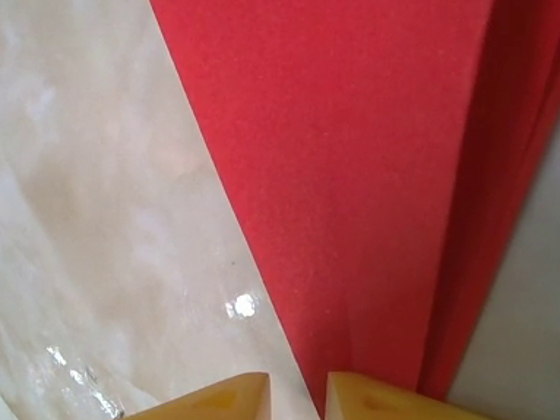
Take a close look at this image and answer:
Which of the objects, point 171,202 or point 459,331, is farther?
point 171,202

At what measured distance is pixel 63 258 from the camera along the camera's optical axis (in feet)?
0.475

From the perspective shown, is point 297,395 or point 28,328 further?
point 28,328

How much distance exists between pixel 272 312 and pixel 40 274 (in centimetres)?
8.2

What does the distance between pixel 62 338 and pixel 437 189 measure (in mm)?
116

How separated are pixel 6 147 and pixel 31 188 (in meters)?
0.015

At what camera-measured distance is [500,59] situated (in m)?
0.067

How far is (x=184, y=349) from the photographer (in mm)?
119

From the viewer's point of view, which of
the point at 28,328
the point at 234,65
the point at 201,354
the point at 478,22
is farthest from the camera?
the point at 28,328

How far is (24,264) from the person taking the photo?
0.160 meters

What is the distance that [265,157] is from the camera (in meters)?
0.095

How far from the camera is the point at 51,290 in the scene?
0.499 feet

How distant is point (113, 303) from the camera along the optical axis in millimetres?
134

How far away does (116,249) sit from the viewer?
0.129 metres

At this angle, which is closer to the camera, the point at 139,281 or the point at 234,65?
the point at 234,65

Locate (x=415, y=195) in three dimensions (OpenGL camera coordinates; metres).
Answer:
(0.019, 0.002, -0.078)

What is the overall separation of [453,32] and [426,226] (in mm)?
26

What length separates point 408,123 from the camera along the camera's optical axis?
77 mm

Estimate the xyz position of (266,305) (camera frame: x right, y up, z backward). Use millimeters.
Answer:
(-2, -16, -101)

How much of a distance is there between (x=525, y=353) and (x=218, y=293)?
0.184 ft

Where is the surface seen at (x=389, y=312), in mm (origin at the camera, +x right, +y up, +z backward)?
(16, -15, -85)

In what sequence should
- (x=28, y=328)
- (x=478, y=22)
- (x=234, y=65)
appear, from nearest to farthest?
(x=478, y=22) → (x=234, y=65) → (x=28, y=328)
